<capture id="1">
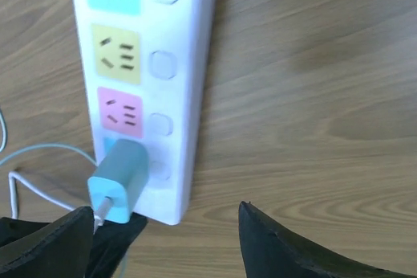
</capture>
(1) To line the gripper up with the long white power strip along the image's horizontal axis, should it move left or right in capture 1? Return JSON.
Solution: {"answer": "left"}
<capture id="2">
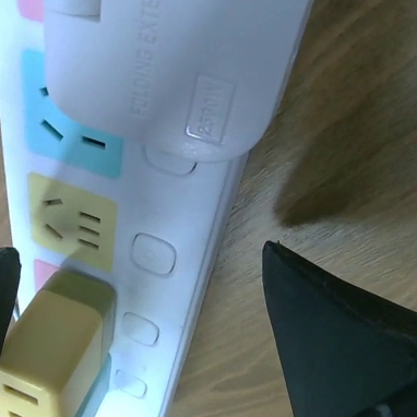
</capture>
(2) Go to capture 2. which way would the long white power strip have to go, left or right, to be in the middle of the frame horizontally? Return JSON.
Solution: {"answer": "right"}
